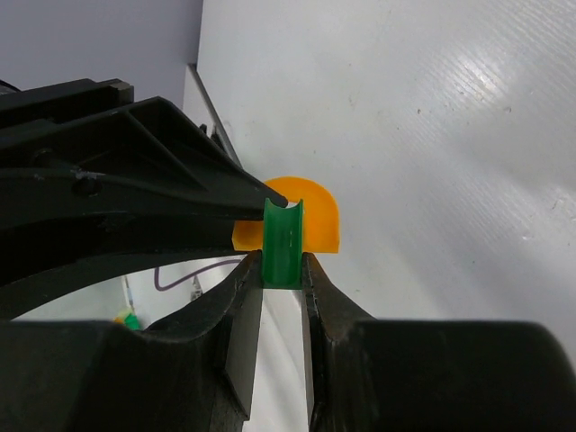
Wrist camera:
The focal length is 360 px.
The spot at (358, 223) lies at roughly 327 millimetres from the camera.
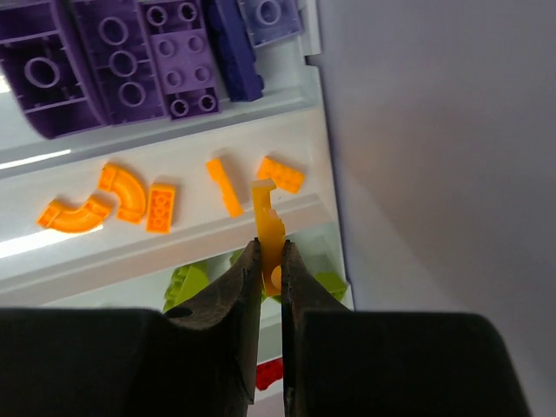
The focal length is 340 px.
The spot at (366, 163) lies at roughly 183 millimetres from the camera.
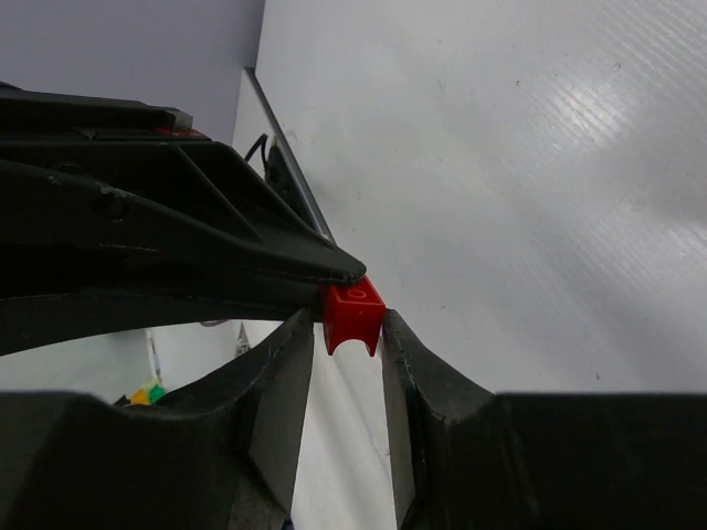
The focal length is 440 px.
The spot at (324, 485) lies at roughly 689 millimetres from the camera.
